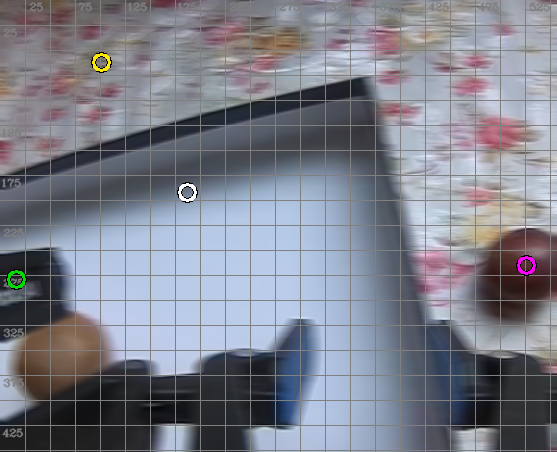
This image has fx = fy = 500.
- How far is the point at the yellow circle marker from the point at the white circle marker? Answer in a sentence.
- The vector from the point at the yellow circle marker to the point at the white circle marker has a length of 14.1 centimetres.
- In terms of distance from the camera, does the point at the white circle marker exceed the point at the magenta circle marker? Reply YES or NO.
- YES.
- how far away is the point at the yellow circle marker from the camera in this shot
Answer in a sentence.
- The camera is separated from the point at the yellow circle marker by 33.8 centimetres.
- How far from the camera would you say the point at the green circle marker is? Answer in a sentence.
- The point at the green circle marker lies at roughly 12.7 centimetres from the camera.
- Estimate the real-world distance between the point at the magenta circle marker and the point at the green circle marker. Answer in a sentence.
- Measured in 3D, the distance from the point at the magenta circle marker to the point at the green circle marker is 18.9 centimetres.
